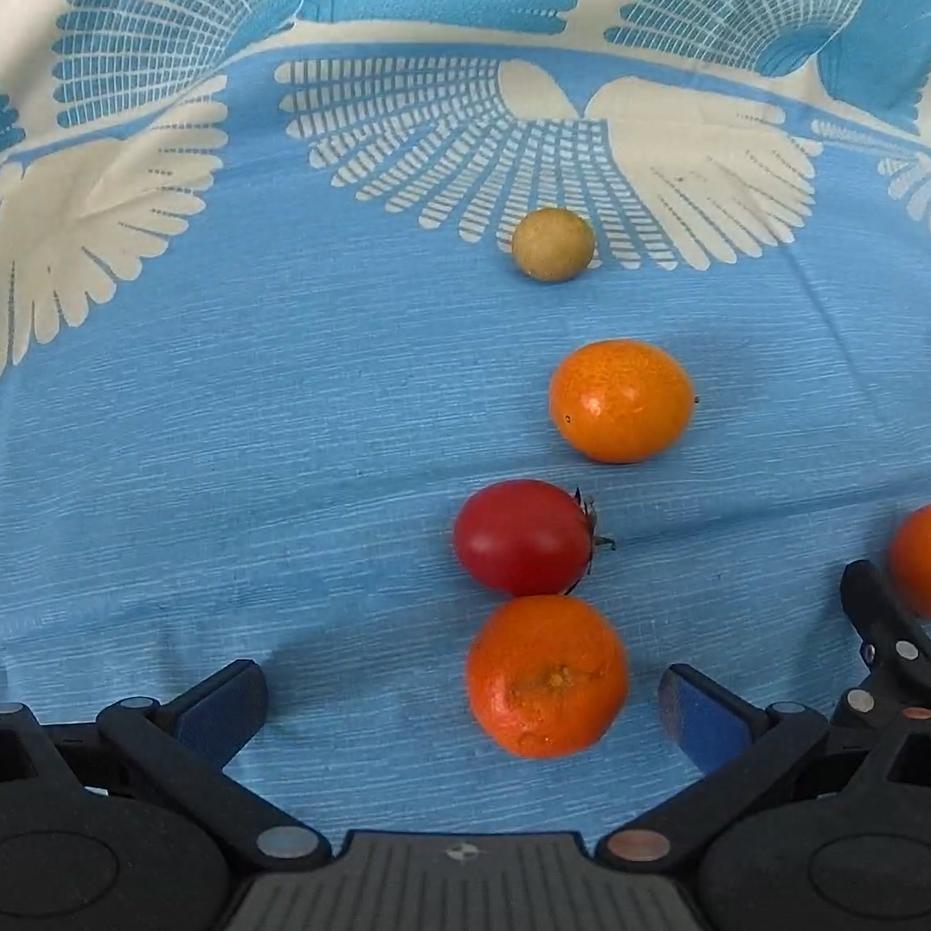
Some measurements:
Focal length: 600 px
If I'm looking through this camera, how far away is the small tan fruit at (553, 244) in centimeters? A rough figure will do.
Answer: 18
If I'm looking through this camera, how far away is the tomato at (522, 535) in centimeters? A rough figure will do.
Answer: 14
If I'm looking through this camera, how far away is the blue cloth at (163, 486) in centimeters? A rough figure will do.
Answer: 16
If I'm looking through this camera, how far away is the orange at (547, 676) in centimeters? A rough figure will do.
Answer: 12
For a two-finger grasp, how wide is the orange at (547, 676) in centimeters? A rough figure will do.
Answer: 4
